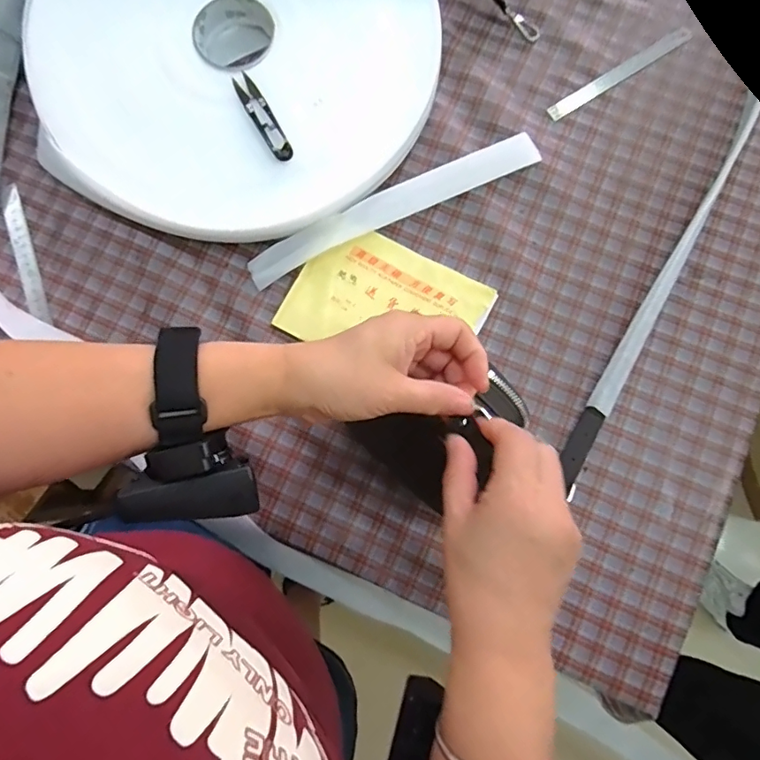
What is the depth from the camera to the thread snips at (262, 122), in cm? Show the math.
Opposite edges: (237, 76), (289, 160)
True size across the line of sight ≈ 9.3 cm
Size in pixels = √((289 − 237)² + (160 − 76)²) = 99 px
Focal length ≈ 510 px
Distance from the camera = focal length × true size / size in pixels = 510 × 9.3 / 99 = 47.9 cm
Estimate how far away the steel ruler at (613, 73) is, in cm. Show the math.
Opposite edges: (549, 117), (690, 30)
True size across the line of sight ≈ 17.1 cm
Size in pixels = √((690 − 549)² + (117 − 30)²) = 166 px
Distance from the camera = focal length × true size / size in pixels = 510 × 17.1 / 166 = 52.5 cm
